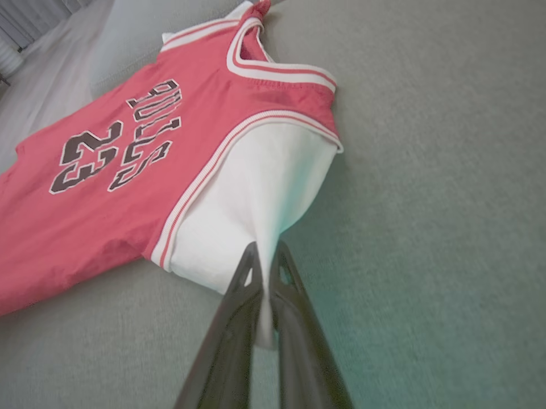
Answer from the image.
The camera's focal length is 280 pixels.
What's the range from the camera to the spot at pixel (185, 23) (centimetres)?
The depth is 54.9 centimetres.

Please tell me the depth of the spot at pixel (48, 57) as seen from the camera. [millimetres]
2365 millimetres from the camera.

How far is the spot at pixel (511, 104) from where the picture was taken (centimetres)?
It's 17.7 centimetres away.

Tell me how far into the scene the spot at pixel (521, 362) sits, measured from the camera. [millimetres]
Roughly 116 millimetres from the viewpoint.

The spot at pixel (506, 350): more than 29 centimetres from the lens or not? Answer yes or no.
no

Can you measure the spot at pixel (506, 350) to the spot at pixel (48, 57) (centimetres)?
My estimate is 330.0 centimetres.

